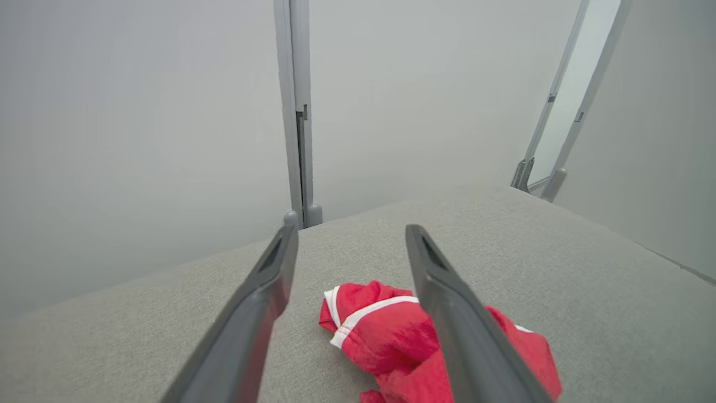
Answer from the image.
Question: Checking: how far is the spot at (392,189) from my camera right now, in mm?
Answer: 891 millimeters or so.

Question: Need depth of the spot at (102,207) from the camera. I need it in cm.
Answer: Depth: 49.2 centimeters.

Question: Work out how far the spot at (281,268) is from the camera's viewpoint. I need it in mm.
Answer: I'd say 81 millimeters.

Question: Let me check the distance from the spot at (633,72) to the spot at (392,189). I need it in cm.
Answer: My estimate is 89.3 centimeters.

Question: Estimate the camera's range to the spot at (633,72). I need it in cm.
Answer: Somewhere near 86.3 centimeters.

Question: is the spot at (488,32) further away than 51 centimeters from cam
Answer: Yep

